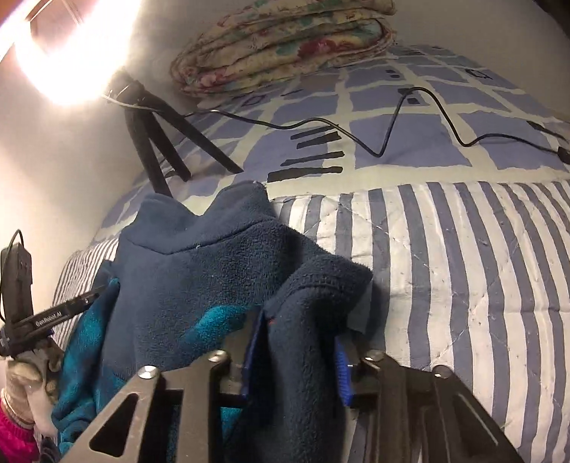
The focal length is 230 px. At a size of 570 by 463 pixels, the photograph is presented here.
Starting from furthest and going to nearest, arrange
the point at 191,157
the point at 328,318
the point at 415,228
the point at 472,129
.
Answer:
1. the point at 191,157
2. the point at 472,129
3. the point at 415,228
4. the point at 328,318

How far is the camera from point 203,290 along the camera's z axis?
0.418 ft

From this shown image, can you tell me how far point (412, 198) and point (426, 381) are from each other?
122mm

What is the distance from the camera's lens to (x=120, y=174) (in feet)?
1.853

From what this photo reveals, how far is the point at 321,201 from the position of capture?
177mm

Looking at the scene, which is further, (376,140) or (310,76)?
(310,76)

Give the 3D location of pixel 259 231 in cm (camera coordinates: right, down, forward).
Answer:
(-1.4, 0.0, 13.1)

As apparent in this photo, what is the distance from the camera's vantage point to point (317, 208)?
173mm

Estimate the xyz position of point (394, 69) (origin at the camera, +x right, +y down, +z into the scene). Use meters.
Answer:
(0.245, -0.380, 0.400)

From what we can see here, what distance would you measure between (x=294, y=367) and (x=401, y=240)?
94 mm

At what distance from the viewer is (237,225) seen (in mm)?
139

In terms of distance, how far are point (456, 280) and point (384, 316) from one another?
0.149ft

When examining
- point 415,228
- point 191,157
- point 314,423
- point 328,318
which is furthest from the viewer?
point 191,157

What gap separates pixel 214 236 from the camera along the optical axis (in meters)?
0.144

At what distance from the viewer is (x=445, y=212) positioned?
0.413ft

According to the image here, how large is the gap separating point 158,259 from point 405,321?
0.175 meters

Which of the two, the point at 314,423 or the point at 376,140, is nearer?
the point at 314,423

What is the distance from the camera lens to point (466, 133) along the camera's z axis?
181mm

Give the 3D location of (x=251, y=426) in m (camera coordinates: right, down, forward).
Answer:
(-0.015, 0.083, 0.073)

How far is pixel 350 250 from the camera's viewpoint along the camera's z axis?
138mm

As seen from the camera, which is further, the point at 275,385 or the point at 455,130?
the point at 455,130

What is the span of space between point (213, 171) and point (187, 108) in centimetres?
67.5
